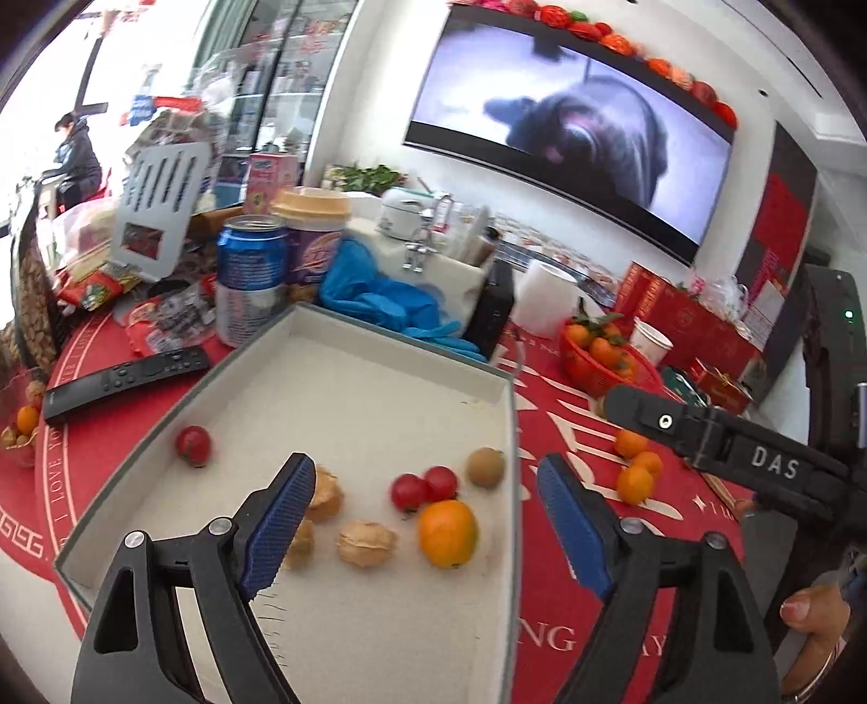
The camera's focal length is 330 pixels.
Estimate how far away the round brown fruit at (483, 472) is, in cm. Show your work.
Actual size ≈ 2.8 cm
Endpoints: (481, 488), (489, 447)
Size in pixels = √((489 - 481)² + (488 - 447)²) = 42 px
Distance = focal length × actual size / size in pixels = 330 × 2.8 / 42 = 22.0 cm
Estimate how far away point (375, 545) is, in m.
0.144
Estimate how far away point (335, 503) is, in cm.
16.1
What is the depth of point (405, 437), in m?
0.242
